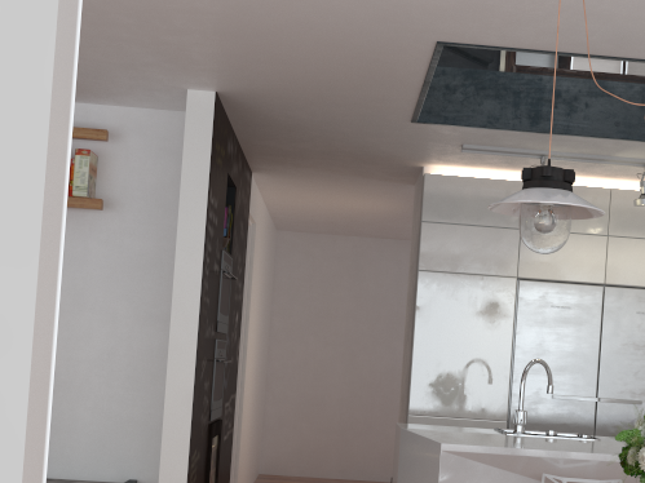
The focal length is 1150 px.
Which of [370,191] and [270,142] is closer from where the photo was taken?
[270,142]

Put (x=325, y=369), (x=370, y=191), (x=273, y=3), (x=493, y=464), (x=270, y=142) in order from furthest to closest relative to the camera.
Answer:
(x=325, y=369), (x=370, y=191), (x=270, y=142), (x=493, y=464), (x=273, y=3)

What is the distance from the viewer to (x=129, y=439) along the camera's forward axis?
20.3 ft

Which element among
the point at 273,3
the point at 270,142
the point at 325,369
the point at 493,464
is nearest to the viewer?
the point at 273,3

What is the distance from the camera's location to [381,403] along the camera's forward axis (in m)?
11.7

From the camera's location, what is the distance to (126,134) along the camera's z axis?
635cm

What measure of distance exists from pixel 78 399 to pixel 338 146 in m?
2.15

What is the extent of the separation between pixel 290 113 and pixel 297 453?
6.19 metres

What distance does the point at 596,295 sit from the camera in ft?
23.7

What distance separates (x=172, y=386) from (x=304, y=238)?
6.28 meters

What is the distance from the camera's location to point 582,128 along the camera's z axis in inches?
239

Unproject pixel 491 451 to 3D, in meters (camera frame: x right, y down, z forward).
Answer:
(0.78, 0.97, 5.22)

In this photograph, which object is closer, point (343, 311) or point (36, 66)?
point (36, 66)

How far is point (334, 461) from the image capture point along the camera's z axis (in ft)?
38.2

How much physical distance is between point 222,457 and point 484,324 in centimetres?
189

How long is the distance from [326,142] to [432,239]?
944mm

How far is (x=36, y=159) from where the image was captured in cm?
128

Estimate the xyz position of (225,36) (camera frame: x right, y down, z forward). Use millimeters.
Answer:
(-389, -828, 4801)

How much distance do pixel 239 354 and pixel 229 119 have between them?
2.91 meters

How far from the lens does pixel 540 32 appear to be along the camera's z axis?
4.35 metres

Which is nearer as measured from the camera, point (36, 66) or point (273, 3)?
point (36, 66)

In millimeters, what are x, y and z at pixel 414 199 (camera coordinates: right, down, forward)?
(652, -295, 8149)

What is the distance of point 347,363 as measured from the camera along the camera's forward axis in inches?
463
